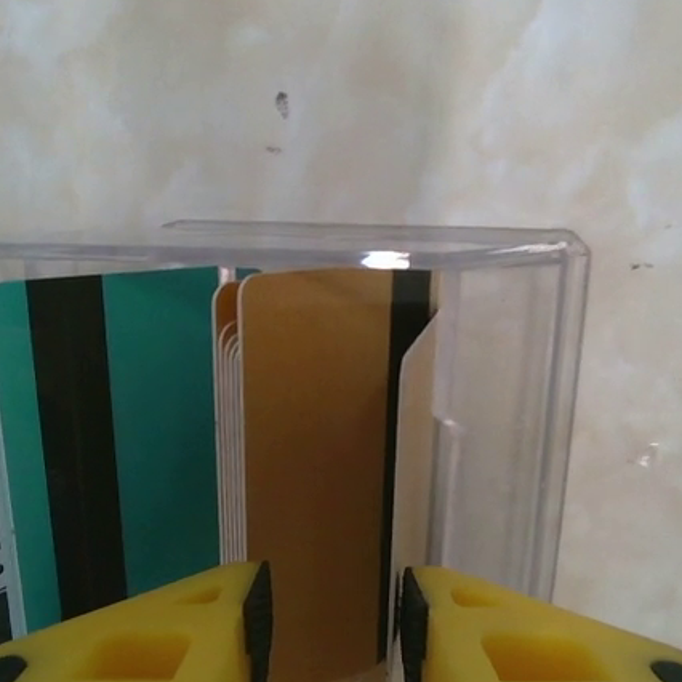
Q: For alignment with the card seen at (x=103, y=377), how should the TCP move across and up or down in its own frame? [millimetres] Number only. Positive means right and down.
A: -40, -23
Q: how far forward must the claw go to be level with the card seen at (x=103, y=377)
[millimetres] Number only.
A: 27
